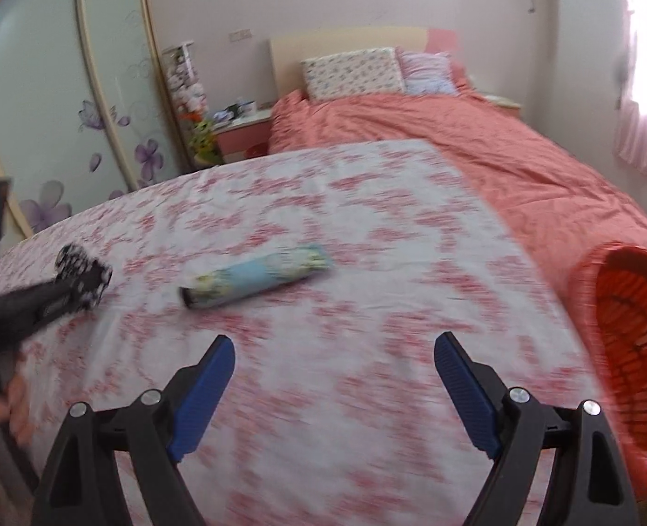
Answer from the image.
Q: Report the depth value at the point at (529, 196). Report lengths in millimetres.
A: 693 millimetres
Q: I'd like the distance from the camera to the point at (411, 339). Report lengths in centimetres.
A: 16.6 centimetres
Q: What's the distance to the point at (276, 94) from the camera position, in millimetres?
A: 1958 millimetres
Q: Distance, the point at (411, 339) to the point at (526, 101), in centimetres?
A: 320.0 centimetres
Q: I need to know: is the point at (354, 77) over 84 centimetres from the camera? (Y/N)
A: Y
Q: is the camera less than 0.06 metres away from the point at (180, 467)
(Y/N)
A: N
